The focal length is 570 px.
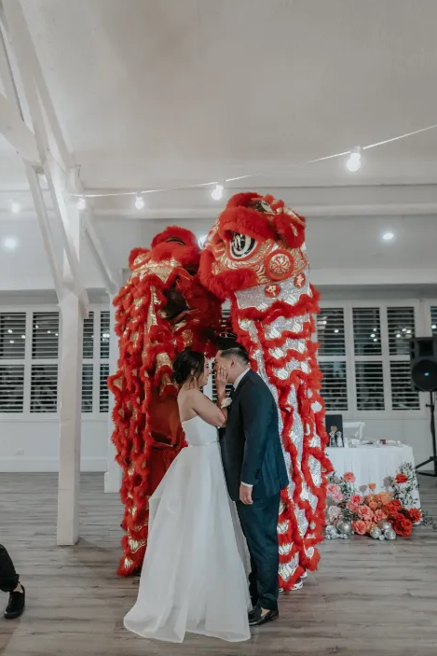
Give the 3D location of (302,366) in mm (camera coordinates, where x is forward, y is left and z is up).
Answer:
(3330, -486, -220)

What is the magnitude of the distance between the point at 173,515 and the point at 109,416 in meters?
5.25

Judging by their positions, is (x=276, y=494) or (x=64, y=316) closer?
(x=276, y=494)

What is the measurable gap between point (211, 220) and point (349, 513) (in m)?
3.20

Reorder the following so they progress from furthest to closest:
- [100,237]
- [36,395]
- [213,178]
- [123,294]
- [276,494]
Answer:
[36,395], [100,237], [213,178], [123,294], [276,494]

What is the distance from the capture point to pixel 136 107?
169 inches

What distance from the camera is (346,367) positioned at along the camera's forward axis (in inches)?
329

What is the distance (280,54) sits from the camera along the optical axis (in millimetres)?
3886

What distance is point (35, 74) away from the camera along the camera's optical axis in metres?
3.42

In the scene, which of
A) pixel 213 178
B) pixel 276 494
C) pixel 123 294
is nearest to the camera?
pixel 276 494

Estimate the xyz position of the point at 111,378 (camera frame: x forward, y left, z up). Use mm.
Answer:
(3670, 695, -324)

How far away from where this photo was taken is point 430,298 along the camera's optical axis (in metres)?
8.33

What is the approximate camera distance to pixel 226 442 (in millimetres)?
2884

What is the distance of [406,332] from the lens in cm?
836

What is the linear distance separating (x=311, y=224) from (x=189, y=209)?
71.0 inches

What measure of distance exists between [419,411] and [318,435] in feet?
17.6

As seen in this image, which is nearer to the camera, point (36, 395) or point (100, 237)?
point (100, 237)

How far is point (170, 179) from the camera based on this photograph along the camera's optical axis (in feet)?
15.6

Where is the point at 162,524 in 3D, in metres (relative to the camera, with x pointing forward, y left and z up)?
(2.80, 0.27, -0.95)

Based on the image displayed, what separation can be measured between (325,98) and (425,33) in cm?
80

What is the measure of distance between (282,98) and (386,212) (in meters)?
1.51

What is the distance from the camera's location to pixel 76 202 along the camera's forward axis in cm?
442

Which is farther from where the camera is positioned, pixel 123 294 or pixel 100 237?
pixel 100 237
